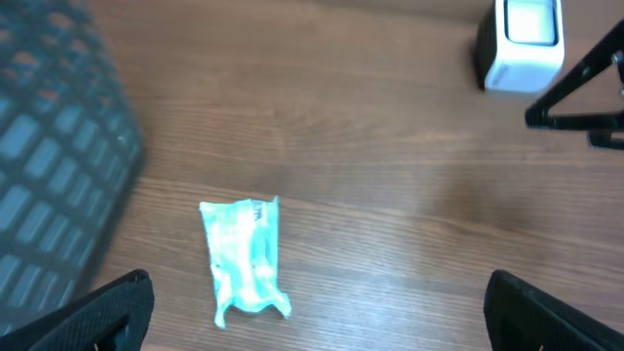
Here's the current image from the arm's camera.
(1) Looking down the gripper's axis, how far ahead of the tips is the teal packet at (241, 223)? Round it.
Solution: 7 in
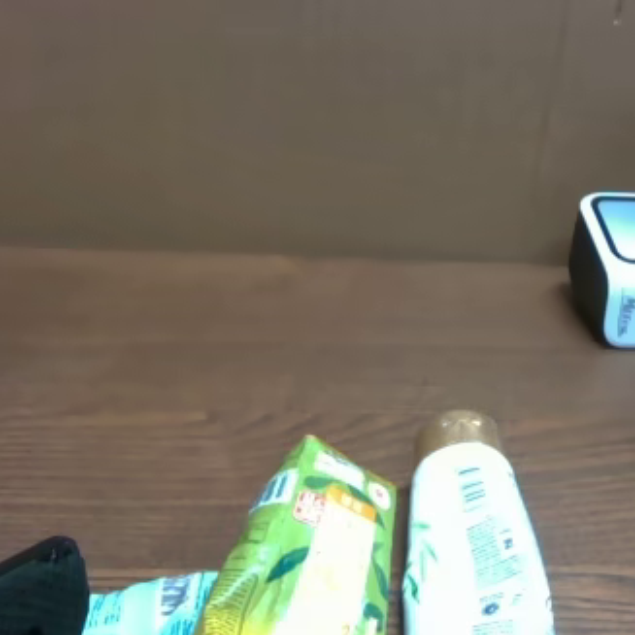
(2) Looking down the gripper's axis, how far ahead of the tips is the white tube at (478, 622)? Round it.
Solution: 4 in
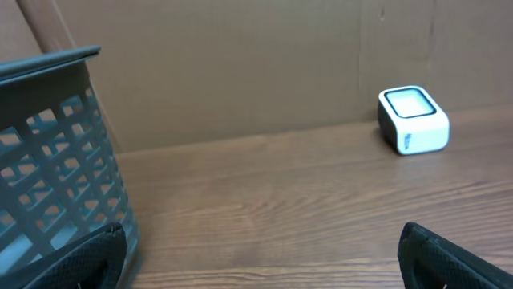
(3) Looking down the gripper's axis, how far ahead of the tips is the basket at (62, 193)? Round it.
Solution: 5 in
